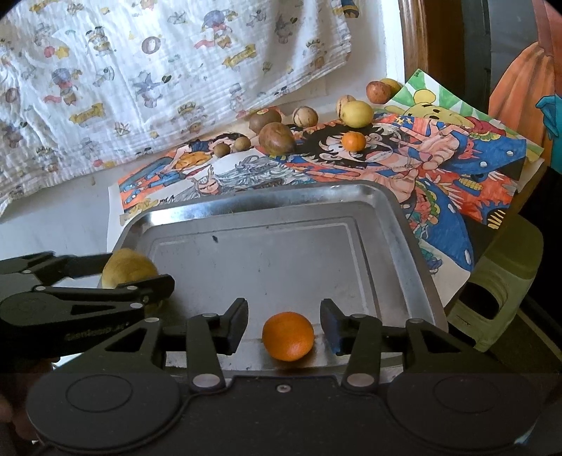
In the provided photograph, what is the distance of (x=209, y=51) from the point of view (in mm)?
376

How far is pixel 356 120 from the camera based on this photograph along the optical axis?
1.415 feet

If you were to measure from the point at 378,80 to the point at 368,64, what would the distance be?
5.9cm

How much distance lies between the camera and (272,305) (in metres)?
0.200

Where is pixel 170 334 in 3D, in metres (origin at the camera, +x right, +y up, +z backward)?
(-0.041, -0.033, -0.085)

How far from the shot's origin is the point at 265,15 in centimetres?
36.8

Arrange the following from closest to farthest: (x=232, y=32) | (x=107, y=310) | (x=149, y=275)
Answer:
(x=107, y=310) → (x=149, y=275) → (x=232, y=32)

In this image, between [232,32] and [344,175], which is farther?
[232,32]

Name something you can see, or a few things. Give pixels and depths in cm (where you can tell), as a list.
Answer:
- green stool [506,276]
- metal tray [403,224]: 21.7 cm
- patterned white cloth [147,81]: 36.3 cm
- orange [288,335]: 15.2 cm
- counter [52,218]

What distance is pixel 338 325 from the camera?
0.099m

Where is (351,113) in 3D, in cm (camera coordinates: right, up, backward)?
(12.3, 23.4, -42.8)

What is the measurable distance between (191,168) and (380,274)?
14.36 inches

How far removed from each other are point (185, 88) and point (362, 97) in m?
0.457

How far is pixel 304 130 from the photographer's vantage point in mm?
476

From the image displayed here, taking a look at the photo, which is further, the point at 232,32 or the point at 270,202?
the point at 232,32

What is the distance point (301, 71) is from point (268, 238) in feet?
1.429

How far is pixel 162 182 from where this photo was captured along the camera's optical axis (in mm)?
402

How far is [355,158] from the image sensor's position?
0.364 meters
